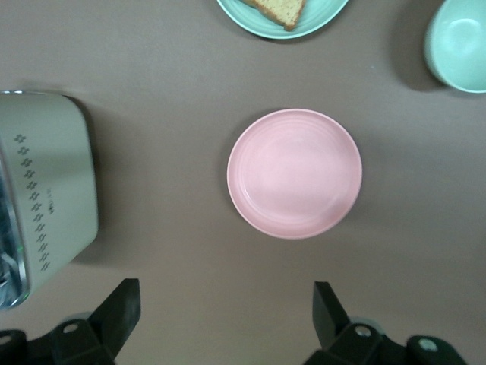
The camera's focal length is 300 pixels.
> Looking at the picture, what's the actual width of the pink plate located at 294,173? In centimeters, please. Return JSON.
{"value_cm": 20.3}
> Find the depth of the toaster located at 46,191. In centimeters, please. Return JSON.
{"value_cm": 35.5}
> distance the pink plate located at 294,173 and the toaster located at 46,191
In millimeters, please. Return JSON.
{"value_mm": 335}
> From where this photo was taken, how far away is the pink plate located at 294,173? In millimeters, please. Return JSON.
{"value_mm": 459}
